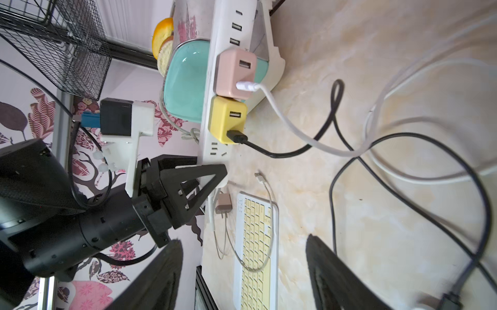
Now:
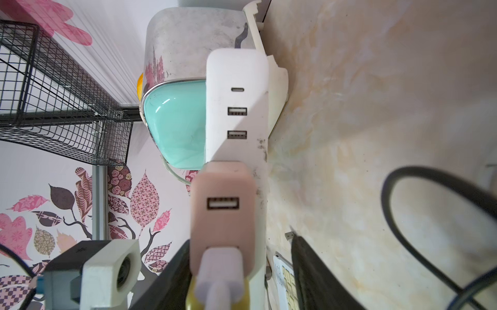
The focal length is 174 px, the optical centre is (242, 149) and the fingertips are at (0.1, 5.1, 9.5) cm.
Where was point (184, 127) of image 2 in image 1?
[195, 80]
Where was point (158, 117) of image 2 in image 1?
[182, 66]
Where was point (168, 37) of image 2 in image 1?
[207, 2]
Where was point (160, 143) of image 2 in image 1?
[172, 87]
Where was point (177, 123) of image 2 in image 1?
[192, 75]
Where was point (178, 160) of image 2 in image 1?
[174, 106]
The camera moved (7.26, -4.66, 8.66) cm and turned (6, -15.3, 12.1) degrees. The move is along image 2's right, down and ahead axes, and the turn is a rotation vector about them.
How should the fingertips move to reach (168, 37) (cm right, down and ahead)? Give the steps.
Match in image 1: (207, 2)
Lens distortion: small
Corrected for the turn = (207, 2) rotated by (-6, 15.3, -12.1) degrees = (230, 40)
Shift in x = 230 - 168 = 62 px
Pixels from centre = 230 - 242 = -12 px
Depth = (focal length * move right - pixels from centre * move ahead) / shift = (174 * 7.26 - (-12) * 8.66) / 62 = (1263.24 - (-103.92)) / 62 = 1367.16 / 62 = 22.1 cm
Right of the camera ~ -9.3 cm
Down from the camera ~ -13.2 cm
From the fingertips = (right, down, depth) - fingertips = (-9.3, -13.2, 22.1) - (0.1, 5.1, 9.5) = (-9.4, -18.3, 12.6) cm
Would the fingertips close on that exact spot? no
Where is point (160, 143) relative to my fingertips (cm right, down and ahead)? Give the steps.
Match in image 1: (172, 87)
Lens distortion: small
Corrected for the turn = (172, 87) rotated by (-6, 15.3, -12.1) degrees = (214, 120)
Shift in x = 214 - 160 = 54 px
Pixels from centre = 214 - 242 = -28 px
Depth = (focal length * move right - pixels from centre * move ahead) / shift = (174 * 7.26 - (-28) * 8.66) / 54 = (1263.24 - (-242.48)) / 54 = 1505.72 / 54 = 27.9 cm
Right of the camera ~ -13.1 cm
Down from the camera ~ -0.8 cm
From the fingertips = (right, down, depth) - fingertips = (-13.1, -0.8, 27.9) - (0.1, 5.1, 9.5) = (-13.2, -5.9, 18.4) cm
Would the fingertips close on that exact spot? no
